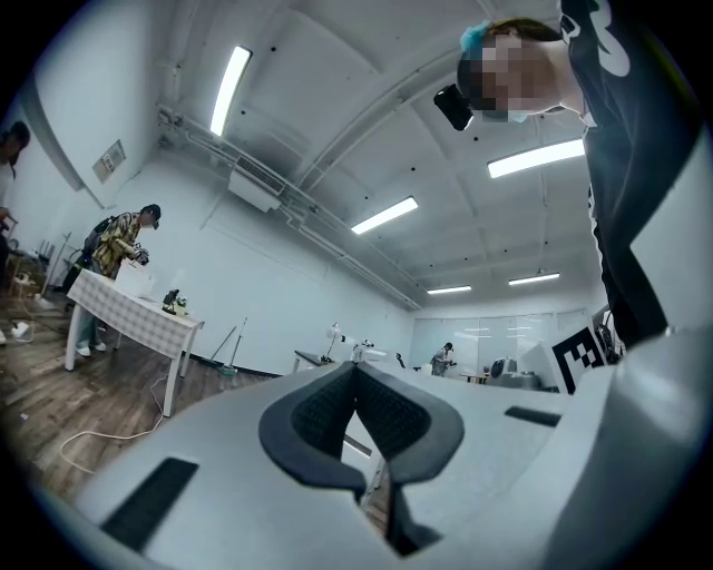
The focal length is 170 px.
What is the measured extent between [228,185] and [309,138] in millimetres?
1606

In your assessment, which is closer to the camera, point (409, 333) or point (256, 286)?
point (256, 286)

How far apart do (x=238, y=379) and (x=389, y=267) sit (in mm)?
4761

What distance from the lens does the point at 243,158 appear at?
194.4 centimetres

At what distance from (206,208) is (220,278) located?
1.306 meters

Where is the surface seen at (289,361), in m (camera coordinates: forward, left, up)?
(3.017, 1.288, -1.588)

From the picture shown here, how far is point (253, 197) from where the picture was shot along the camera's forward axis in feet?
8.381

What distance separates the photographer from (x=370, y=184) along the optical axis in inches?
112.20

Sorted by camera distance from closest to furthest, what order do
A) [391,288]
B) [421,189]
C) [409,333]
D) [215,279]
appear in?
[215,279], [421,189], [391,288], [409,333]

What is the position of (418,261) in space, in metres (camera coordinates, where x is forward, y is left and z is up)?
(4.954, -1.970, 0.624)

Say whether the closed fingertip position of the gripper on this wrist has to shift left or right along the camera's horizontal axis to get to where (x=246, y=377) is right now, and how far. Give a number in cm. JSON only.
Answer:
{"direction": "left", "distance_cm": 177.1}

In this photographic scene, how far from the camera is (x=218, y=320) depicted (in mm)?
2315

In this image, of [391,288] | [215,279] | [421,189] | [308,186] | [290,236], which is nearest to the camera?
[215,279]

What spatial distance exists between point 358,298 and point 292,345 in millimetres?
2087

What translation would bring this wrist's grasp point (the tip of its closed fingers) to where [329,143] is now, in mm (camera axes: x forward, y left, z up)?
(1990, 386, 2147)

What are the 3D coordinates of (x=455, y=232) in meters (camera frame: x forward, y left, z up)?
(3.414, -2.298, 1.124)

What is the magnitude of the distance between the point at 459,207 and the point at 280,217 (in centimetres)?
367.6

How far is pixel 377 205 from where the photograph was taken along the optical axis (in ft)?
10.862

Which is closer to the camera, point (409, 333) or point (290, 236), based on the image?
point (290, 236)

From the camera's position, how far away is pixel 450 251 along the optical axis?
4125mm

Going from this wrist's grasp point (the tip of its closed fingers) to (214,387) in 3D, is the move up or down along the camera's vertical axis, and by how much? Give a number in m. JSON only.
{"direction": "down", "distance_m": 1.236}

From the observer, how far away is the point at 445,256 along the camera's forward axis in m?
4.410

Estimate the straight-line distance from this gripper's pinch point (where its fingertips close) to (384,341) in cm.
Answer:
531.2

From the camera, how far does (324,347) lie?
3.581 m

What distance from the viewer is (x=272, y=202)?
2.607 meters

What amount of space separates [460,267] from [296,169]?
477.4cm
